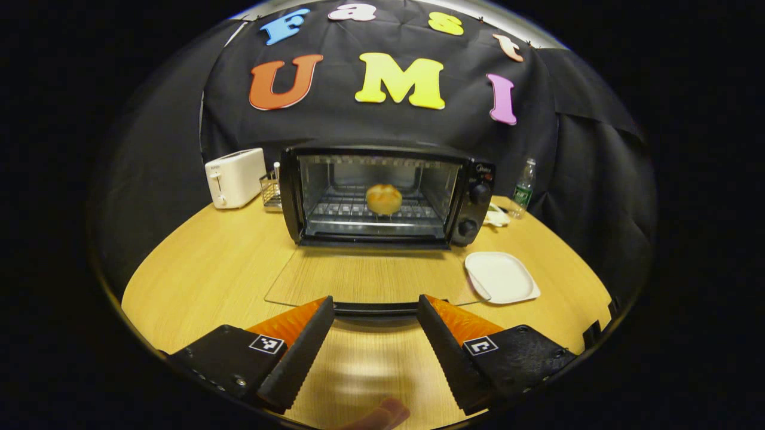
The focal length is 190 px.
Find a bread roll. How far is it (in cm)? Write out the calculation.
Pixel: (384, 198)
Edges: (366, 200), (401, 200)
Size in the image = 401 - 366 = 35 px
Real size ≈ 6.4 cm
Distance from the camera = focal length * real size / size in the image = 190 * 6.4 / 35 = 34.7 cm
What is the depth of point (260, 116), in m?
0.499
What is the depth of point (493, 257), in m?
0.318
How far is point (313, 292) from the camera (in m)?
0.232
